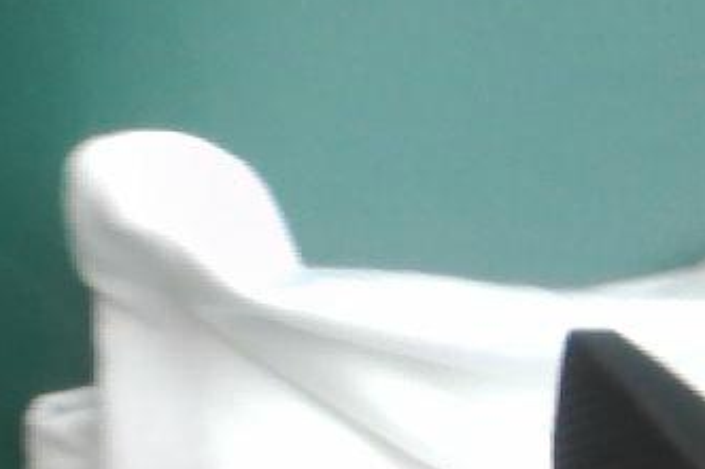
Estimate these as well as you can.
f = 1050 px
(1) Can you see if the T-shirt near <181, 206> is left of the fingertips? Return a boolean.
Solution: true
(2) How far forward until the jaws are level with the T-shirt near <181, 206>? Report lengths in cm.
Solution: Around 12.8 cm to go.
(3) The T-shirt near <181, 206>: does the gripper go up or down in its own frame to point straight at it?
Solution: You'd move down.
